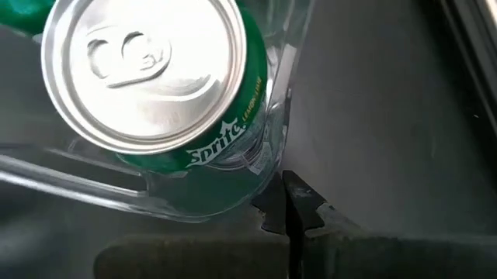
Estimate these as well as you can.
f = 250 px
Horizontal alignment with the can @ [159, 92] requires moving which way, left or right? left
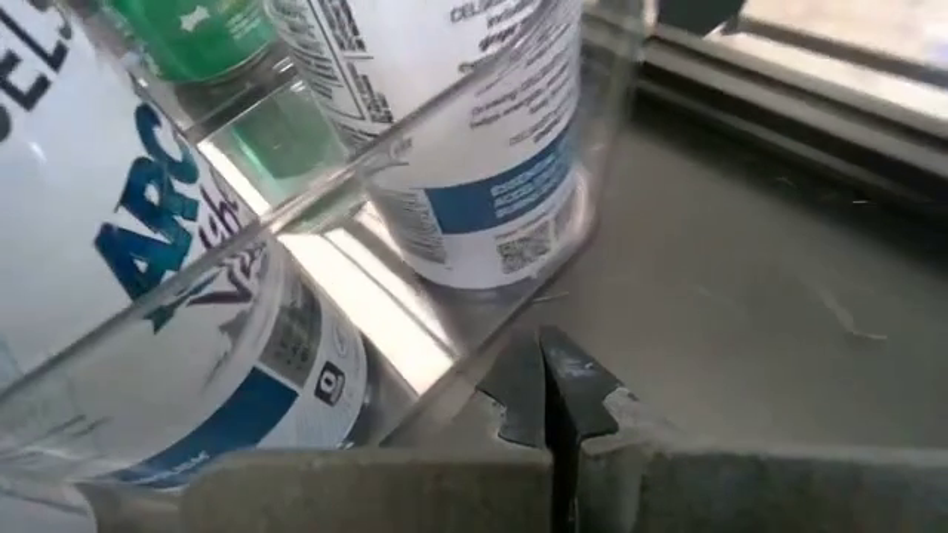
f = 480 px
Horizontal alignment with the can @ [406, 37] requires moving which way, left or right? left
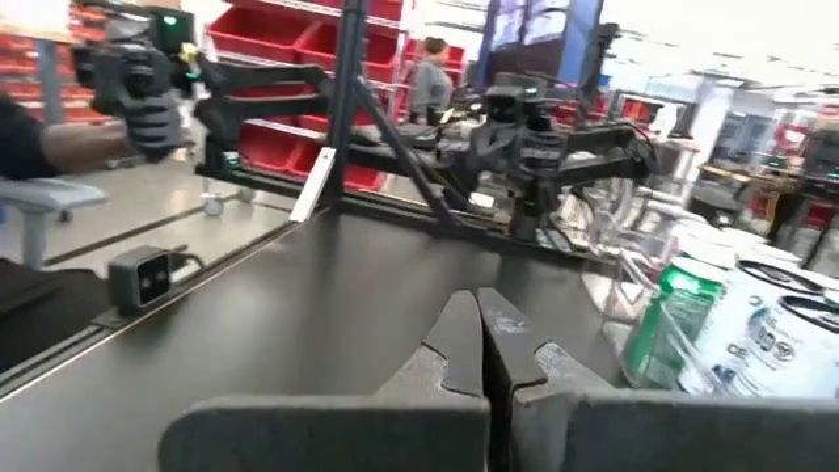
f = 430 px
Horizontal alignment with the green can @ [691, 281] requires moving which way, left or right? right
